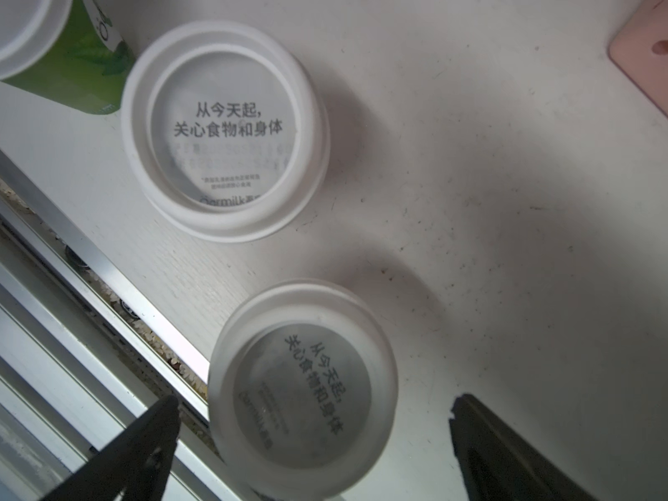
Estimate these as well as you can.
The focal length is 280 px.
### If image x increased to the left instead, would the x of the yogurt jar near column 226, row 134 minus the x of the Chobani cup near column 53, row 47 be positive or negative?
negative

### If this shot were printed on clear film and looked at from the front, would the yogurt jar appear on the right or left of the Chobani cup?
right

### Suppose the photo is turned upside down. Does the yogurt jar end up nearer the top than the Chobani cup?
yes

